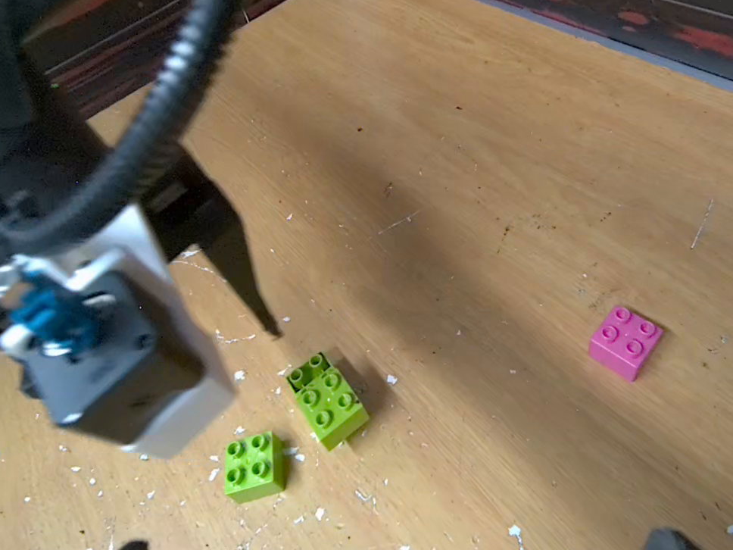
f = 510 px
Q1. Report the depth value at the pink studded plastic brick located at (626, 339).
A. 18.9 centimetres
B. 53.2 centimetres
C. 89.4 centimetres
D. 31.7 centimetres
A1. D

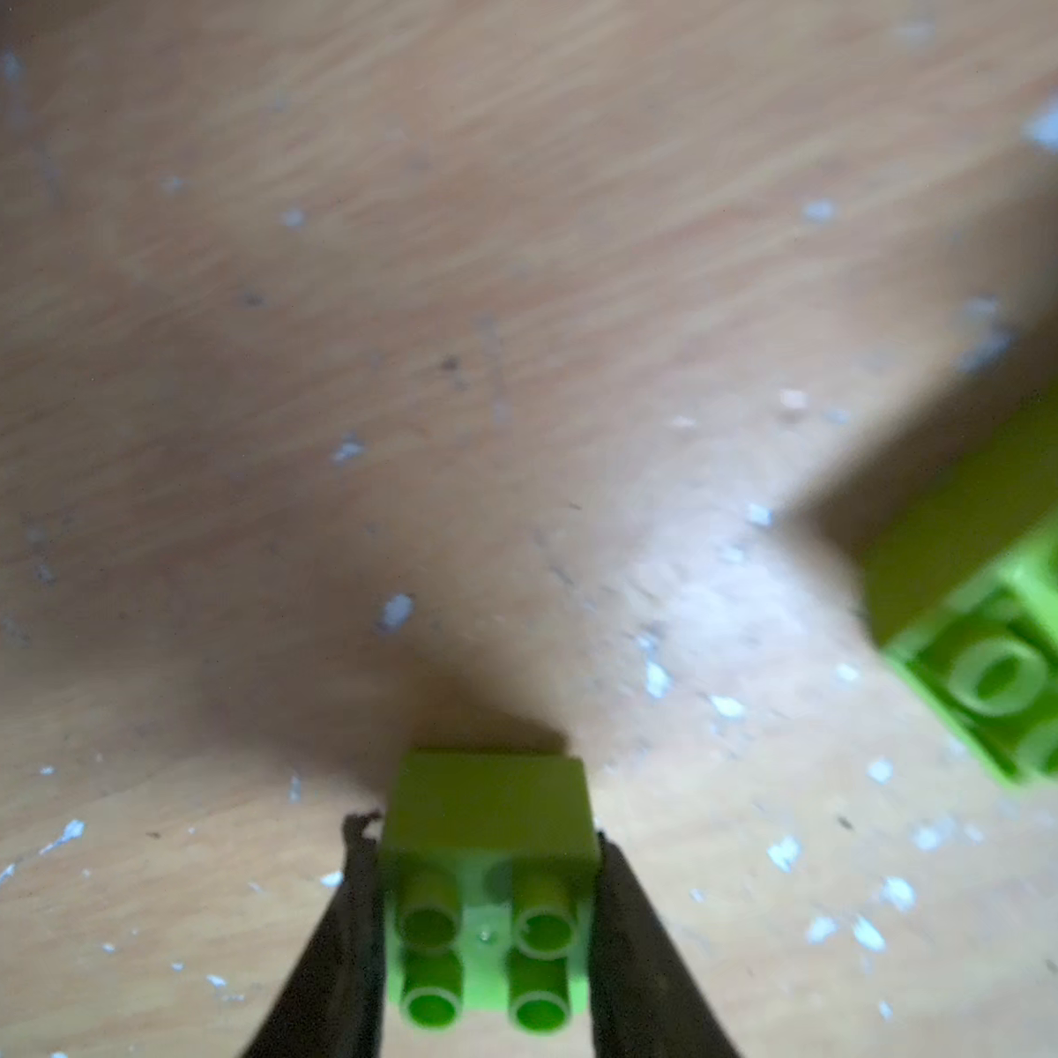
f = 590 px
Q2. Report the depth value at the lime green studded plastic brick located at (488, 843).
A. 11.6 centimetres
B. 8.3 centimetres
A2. B

